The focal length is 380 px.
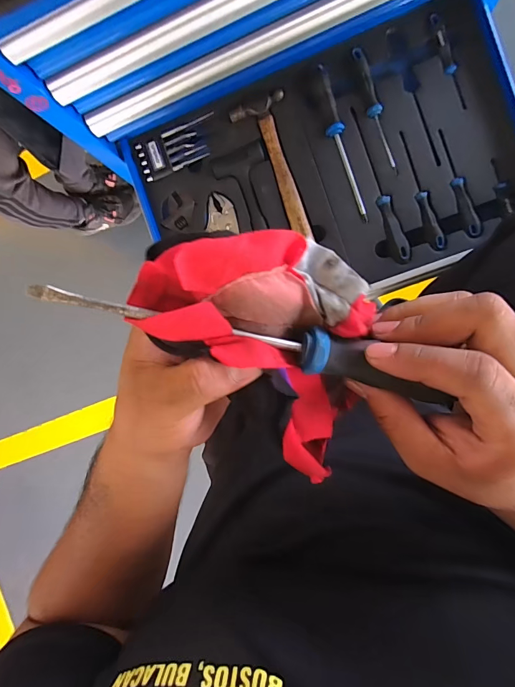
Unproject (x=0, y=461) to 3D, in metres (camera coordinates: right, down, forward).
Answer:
(-1.114, 0.510, 1.653)

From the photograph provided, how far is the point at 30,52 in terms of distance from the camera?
431 millimetres

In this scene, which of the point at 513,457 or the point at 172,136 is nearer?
the point at 513,457

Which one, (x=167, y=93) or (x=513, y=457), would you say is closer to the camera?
(x=513, y=457)

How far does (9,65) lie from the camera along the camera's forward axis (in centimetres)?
42.9

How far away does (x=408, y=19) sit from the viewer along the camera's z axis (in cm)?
59.7

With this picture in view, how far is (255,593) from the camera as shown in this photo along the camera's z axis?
221mm

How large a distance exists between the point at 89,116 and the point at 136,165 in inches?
4.35

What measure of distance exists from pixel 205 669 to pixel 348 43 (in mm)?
786

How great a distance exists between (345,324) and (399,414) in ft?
0.20

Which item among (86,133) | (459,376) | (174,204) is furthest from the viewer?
(174,204)

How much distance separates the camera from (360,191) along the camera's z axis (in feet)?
2.00

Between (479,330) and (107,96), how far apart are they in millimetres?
604

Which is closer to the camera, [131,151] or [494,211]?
[494,211]

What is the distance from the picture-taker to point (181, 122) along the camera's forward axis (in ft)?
2.17

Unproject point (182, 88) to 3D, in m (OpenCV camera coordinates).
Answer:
(-0.119, -0.402, 0.601)

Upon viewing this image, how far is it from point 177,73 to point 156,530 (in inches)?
24.52

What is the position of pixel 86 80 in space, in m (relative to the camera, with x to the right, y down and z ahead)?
(-0.228, -0.351, 0.509)

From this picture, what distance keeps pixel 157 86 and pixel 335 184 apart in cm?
31.2

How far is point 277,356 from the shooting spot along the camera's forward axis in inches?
7.13

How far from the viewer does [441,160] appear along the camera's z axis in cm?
59.2

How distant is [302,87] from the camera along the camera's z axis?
620mm

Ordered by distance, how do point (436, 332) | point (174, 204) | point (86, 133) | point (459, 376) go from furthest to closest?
point (174, 204), point (86, 133), point (436, 332), point (459, 376)
